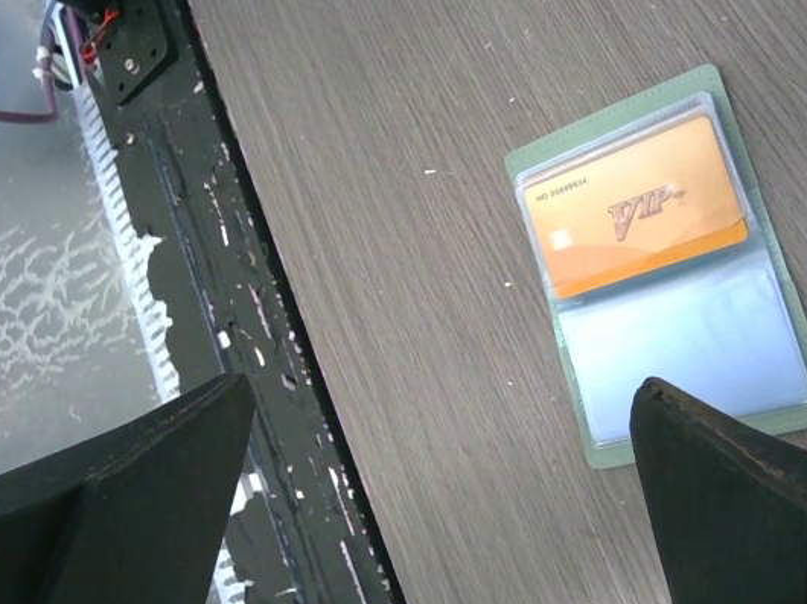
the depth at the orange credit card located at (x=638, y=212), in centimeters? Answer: Maybe 28.2 cm.
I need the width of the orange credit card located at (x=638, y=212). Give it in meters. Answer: Close to 0.057 m.
